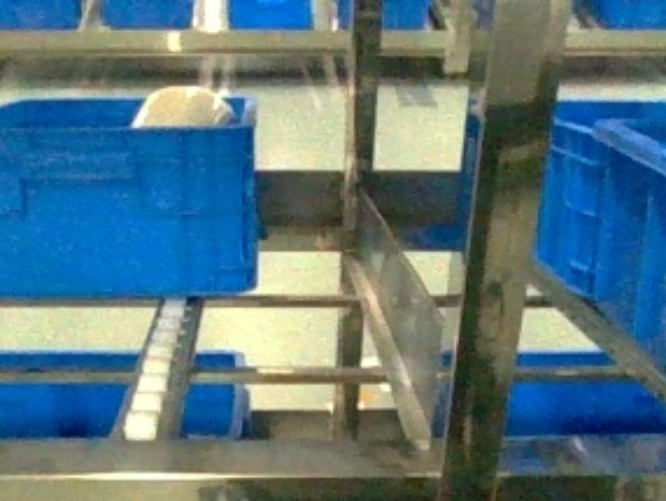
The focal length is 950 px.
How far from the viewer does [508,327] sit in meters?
0.55

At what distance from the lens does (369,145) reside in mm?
1266

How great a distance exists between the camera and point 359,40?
3.912 ft

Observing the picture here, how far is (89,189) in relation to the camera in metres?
0.87

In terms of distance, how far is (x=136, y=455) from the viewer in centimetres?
61.8

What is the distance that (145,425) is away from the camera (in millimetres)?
649

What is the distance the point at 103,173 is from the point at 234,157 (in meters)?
0.12

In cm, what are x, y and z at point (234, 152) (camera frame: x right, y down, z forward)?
(-9.3, -8.9, 87.4)

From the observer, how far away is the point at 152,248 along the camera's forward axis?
89.3cm

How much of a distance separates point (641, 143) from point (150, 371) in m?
0.43

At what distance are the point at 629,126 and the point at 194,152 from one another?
0.39 m

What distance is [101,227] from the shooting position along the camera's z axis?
880mm

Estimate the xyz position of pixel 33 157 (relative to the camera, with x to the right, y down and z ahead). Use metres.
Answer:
(-0.273, -0.084, 0.853)

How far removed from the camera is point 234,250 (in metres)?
0.90

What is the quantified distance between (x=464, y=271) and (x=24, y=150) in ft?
1.59

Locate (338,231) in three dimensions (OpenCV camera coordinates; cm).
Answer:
(0.6, -2.4, 131.3)
